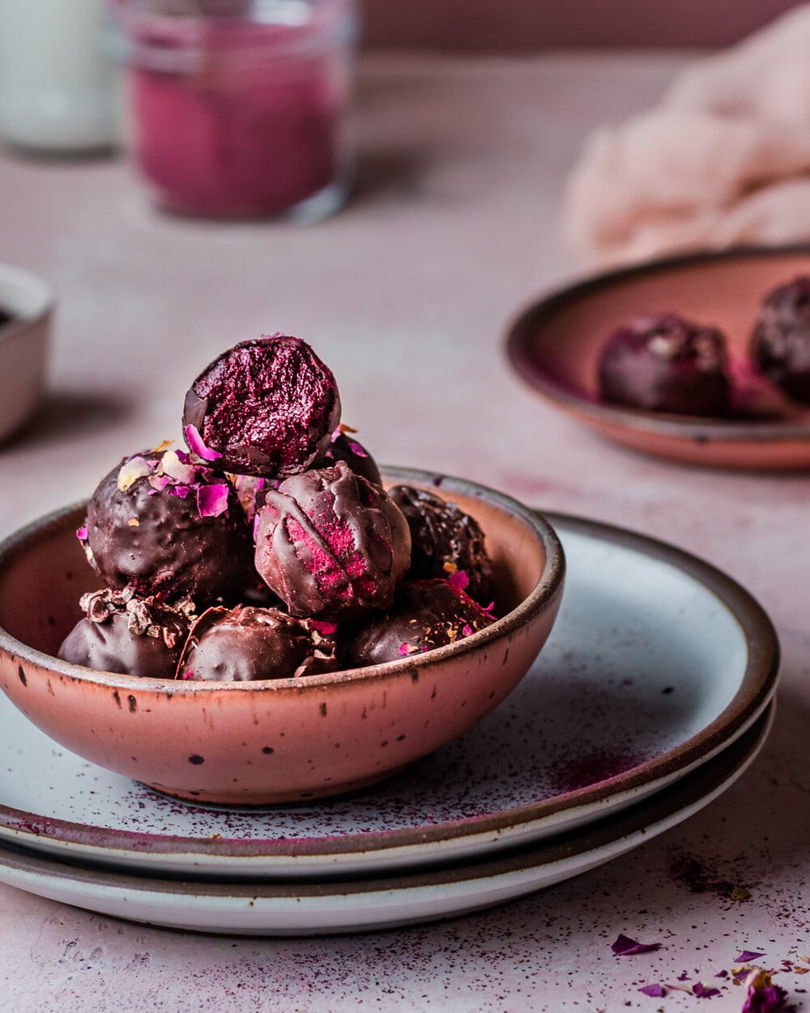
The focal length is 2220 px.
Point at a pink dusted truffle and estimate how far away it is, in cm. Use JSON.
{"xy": [332, 544], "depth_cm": 43.5}
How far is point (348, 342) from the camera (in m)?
0.840
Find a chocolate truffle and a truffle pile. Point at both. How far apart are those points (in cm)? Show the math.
Chocolate truffle: at (168, 527), depth ≈ 44.8 cm
Truffle pile: at (268, 541), depth ≈ 44.1 cm
Gap in the image plane ≈ 2.1 cm
Depth gap = 44.8 - 44.1 = 0.7 cm
Distance = √(gap in the image plane² + depth gap²) = √(2.1² + 0.7²) = 2.2 cm
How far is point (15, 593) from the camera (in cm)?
47.3
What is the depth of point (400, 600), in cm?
44.8
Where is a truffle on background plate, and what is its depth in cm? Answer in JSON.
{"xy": [667, 367], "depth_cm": 69.1}
